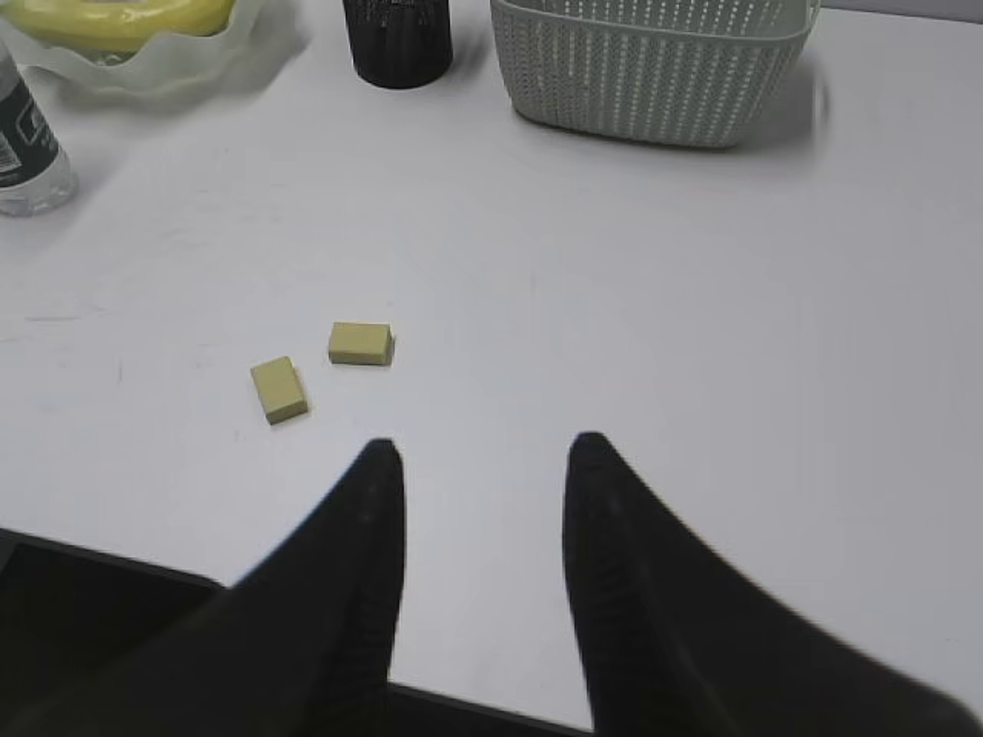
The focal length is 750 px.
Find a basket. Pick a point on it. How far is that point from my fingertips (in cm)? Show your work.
Where the fingertips would meet: at (487, 498), depth ≈ 12.1 cm
Basket: at (681, 72), depth ≈ 45.2 cm
Forward = object depth − fingertip depth = 45.2 − 12.1 = 33.1 cm
Right of the fingertips ≈ 11.2 cm
Down from the fingertips ≈ -18.5 cm
Straight-line distance = √(forward² + right² + down²) = √(33.1² + 11.2² + (-18.5)²) = 39.5 cm
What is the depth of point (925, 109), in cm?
52.1
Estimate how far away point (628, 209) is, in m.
0.471
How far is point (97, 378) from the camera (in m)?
0.404
